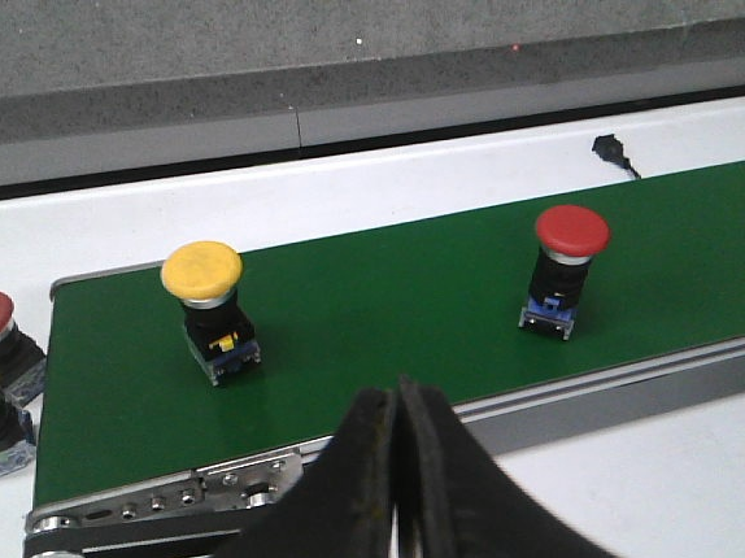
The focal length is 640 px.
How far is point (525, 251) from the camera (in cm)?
43.5
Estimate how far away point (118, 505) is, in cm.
31.5
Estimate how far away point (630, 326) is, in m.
0.39
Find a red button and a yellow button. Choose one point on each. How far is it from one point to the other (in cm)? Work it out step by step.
Red button: pixel (571, 230), depth ≈ 33.9 cm
Yellow button: pixel (203, 269), depth ≈ 31.2 cm
Offset across the image ≈ 18.8 cm
Depth offset = 33.9 - 31.2 = 2.7 cm
Straight-line distance = sqrt(offset across the image^2 + depth offset^2) = sqrt(18.8^2 + 2.7^2) = 19.0 cm
